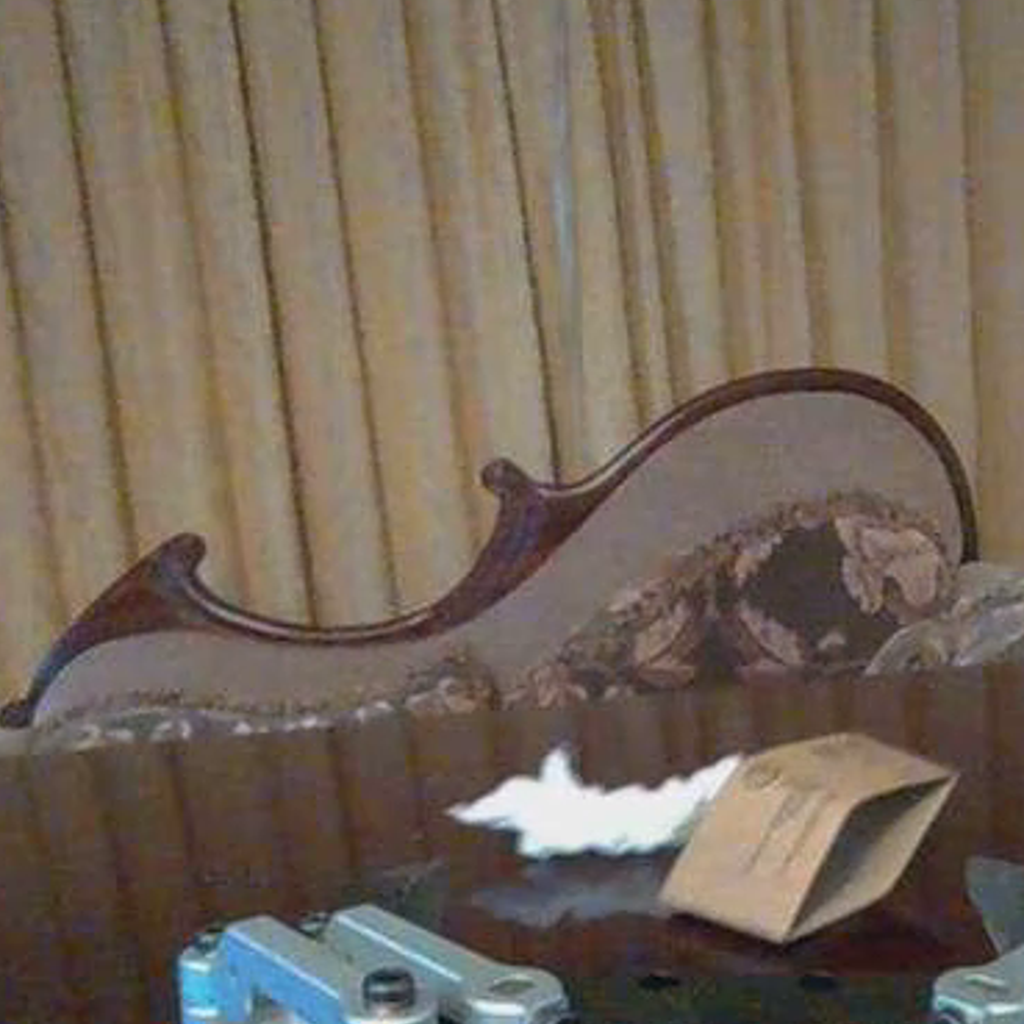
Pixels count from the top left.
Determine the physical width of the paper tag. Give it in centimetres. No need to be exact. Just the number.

7

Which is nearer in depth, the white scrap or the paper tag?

paper tag

